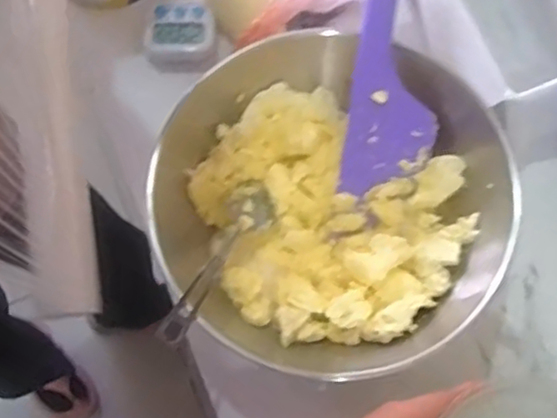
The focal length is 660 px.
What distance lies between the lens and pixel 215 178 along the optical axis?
52.5cm

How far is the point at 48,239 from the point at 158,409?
0.923 m

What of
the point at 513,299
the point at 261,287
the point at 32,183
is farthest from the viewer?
the point at 513,299

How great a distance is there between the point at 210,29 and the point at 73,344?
2.906 ft

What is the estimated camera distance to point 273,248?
1.720 ft

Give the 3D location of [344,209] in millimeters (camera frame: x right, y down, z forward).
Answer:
(53, 1, 529)

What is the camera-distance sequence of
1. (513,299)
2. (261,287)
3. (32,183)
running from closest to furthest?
(32,183) → (261,287) → (513,299)

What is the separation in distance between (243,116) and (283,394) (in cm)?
22.5

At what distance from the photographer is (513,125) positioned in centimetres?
54.9

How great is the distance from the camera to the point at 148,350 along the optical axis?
1.316 metres

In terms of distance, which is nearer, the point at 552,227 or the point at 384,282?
the point at 384,282

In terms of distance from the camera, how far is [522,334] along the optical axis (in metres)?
0.540

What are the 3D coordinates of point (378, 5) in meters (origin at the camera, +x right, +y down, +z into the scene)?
(0.075, -0.150, 0.504)

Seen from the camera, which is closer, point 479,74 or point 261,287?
point 261,287

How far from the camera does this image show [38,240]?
45.3 cm

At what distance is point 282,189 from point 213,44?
167 mm

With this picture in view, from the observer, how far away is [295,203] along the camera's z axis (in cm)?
53.1

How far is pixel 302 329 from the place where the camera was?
19.35 inches

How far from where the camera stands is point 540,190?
576mm

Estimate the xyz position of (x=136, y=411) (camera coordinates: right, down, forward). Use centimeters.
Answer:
(-28.2, 40.3, 129.0)

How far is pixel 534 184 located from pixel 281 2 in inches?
10.51

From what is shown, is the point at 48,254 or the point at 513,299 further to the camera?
the point at 513,299

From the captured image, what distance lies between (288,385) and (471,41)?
1.051 ft
